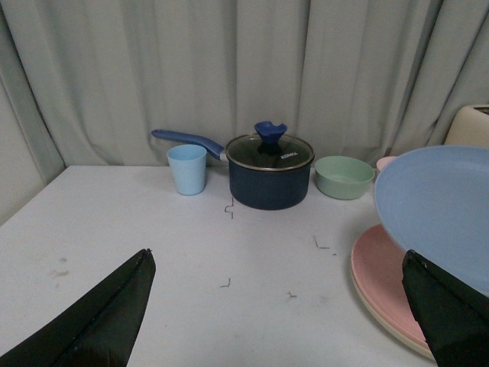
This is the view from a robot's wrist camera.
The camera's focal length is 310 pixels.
Move the end effector until it points at the pink plate at pixel (377, 258) — how far in each direction, sideways and vertical (cm)? Number only. Positive means left and up. Answer: -18.4, -23.7
In this image, is the light blue plate at pixel (432, 191) less than 90cm from the tips of the fingers? Return a boolean. Answer: true
What is the depth gap between the gripper fingertips and the pink plate at pixel (377, 258), along the approach direction only (cm)? Number only. Answer: 25.1
